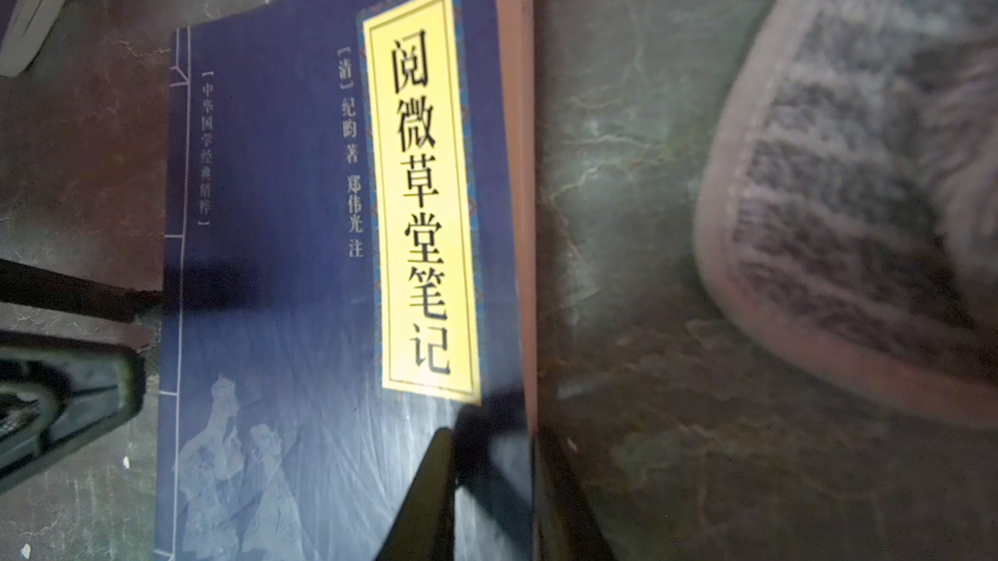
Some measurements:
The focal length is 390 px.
What is the current distance between the fingertips and the yellow title label at (424, 233)? I need it in centimetres. A rough figure will do. Spell it out.
Answer: five centimetres
